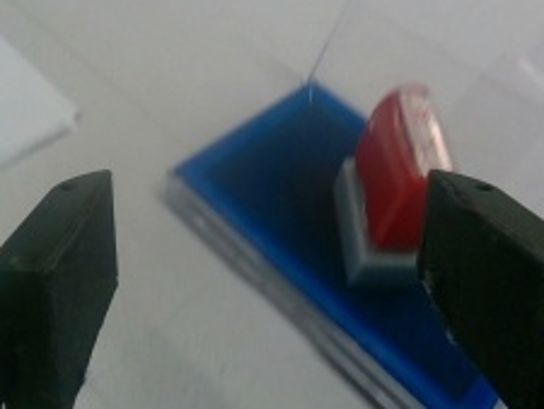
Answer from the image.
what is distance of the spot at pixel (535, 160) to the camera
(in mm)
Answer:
About 234 mm
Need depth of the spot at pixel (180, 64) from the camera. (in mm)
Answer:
About 261 mm
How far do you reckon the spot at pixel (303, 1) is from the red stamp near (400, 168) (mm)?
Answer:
About 192 mm
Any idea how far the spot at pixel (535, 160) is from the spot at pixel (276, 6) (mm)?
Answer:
About 161 mm
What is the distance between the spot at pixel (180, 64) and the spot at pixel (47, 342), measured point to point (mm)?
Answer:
About 213 mm
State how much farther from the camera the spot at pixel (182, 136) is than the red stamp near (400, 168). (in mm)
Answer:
About 79 mm
